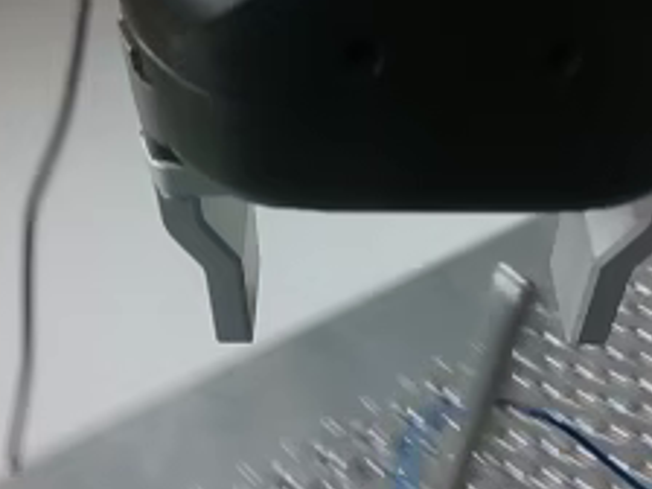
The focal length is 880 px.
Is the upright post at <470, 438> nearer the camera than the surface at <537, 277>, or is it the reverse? The upright post at <470, 438> is nearer the lens.
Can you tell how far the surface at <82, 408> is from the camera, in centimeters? Approximately 36.1 centimetres.
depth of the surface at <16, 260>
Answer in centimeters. It's about 41.2 centimetres away.
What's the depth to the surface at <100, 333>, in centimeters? Roughly 38.7 centimetres from the viewpoint.
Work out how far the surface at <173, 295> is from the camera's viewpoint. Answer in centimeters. The surface at <173, 295> sits about 40.3 centimetres away.
